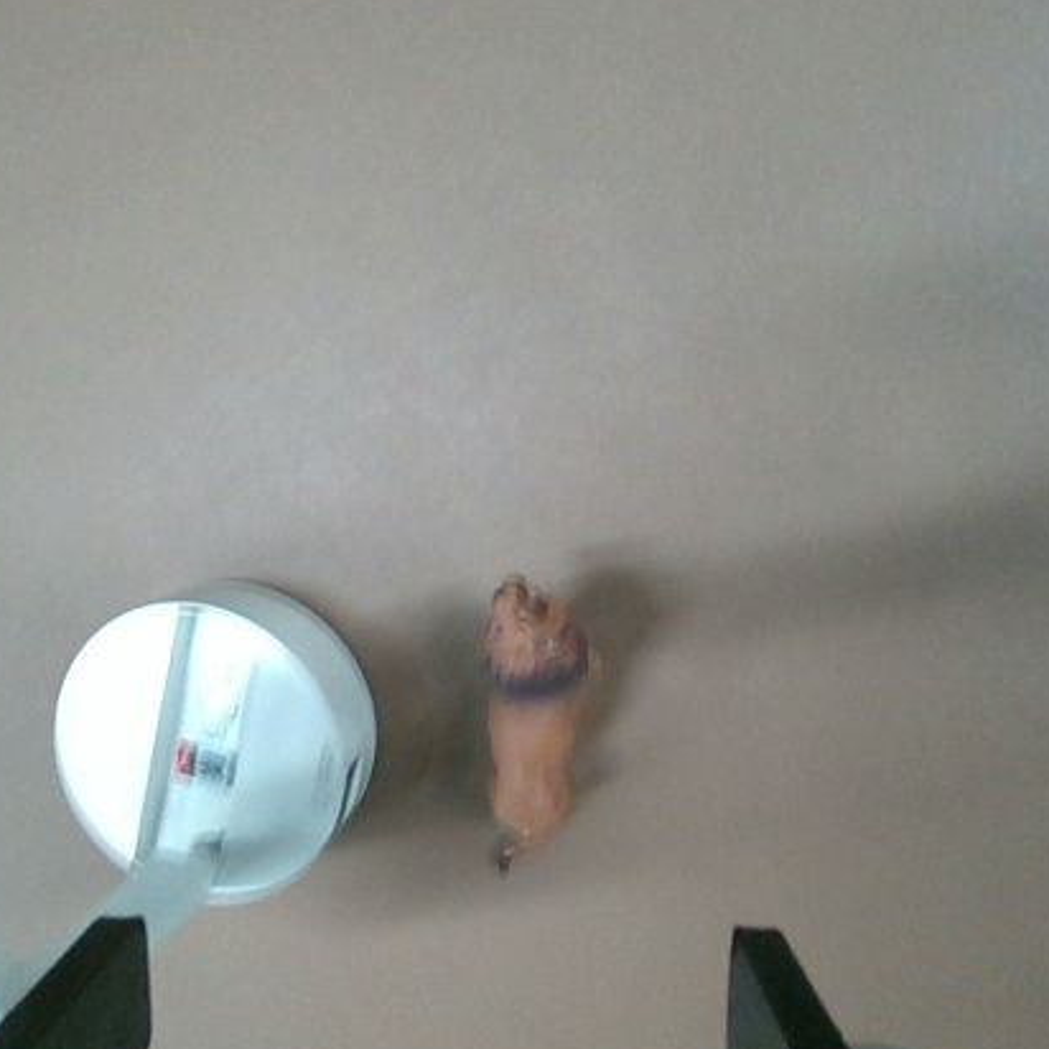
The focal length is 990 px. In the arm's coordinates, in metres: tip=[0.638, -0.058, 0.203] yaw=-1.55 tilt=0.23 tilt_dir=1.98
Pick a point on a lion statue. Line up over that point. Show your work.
Lion statue: at (533, 714)
Going straight down, the gripper lands at: (570, 722)
Error right in the picture ~ -0.011 m
Error up in the picture ~ 0.004 m
Picture right, in the arm's axes = (cos(yaw), sin(yaw)) = (cos(-1.55), sin(-1.55)) = (0.021, -1.000)
Picture up, in the arm's axes = (-sin(yaw), cos(yaw)) = (1.000, 0.021)
Move = error right * picture right + error up * picture up = -0.011 * (0.021, -1.000) + 0.004 * (1.000, 0.021) = (0.004, 0.011) m
New position = tip + move = (0.638, -0.058) + (0.004, 0.011) = (0.642, -0.047) m
Length of the move = sqrt(0.004**2 + 0.011**2) = 0.012 m
Already lined up (within 0.02 m)? 0.012 < 0.02, so yes
